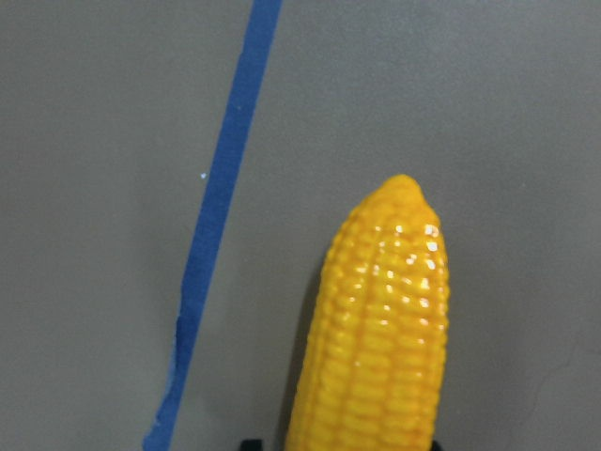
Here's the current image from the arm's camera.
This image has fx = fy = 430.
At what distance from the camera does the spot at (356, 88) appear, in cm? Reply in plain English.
In this image, the depth of the spot at (356, 88) is roughly 15.5 cm.
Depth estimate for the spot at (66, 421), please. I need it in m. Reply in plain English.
The spot at (66, 421) sits 0.160 m from the camera.
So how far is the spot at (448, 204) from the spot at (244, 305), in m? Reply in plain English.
distance from the spot at (448, 204) to the spot at (244, 305) is roughly 0.082 m
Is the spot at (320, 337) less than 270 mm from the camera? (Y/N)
Y.
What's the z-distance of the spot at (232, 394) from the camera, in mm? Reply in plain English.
The range from the camera to the spot at (232, 394) is 159 mm.
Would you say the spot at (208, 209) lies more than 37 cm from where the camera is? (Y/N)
N.
